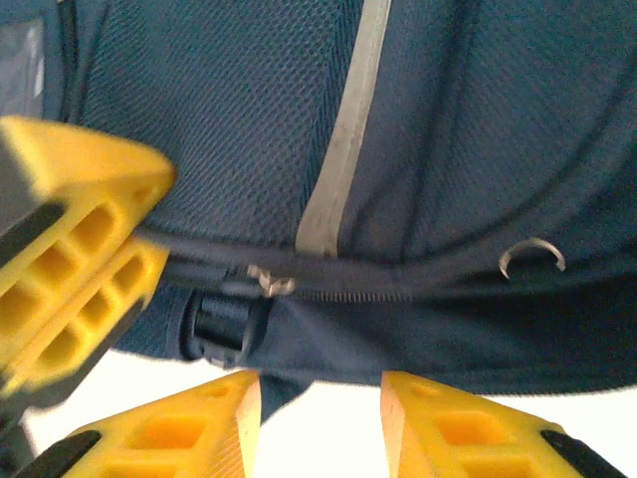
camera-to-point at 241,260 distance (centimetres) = 10.4
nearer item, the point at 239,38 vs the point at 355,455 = point at 239,38
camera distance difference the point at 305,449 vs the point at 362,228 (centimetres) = 10.7
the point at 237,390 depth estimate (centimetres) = 7.8
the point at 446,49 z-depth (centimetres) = 8.9
